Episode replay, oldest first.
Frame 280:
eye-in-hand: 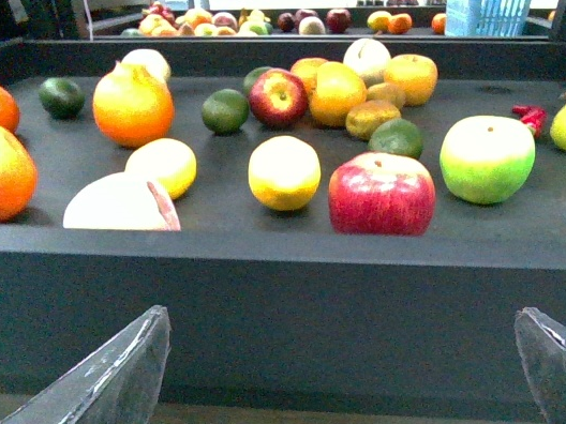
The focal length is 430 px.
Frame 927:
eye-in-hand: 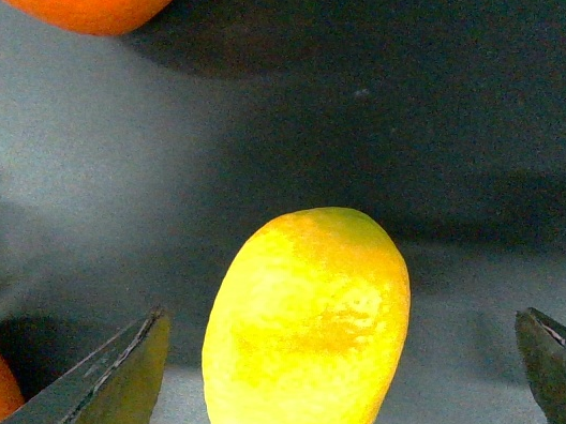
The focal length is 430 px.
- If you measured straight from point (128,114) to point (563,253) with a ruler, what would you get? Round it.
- ~17cm
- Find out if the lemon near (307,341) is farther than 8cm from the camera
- Yes
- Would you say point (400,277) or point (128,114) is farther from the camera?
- Point (128,114)
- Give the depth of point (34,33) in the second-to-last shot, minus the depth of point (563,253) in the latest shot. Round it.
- 100cm
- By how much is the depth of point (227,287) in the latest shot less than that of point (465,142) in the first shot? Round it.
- 27cm
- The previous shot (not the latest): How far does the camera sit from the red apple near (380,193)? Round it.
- ~30cm
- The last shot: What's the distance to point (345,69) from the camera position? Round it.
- ~16cm
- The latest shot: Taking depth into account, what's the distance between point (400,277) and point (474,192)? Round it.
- ~5cm
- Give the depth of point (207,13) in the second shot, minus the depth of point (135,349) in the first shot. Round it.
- 9cm
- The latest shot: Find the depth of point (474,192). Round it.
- ~14cm
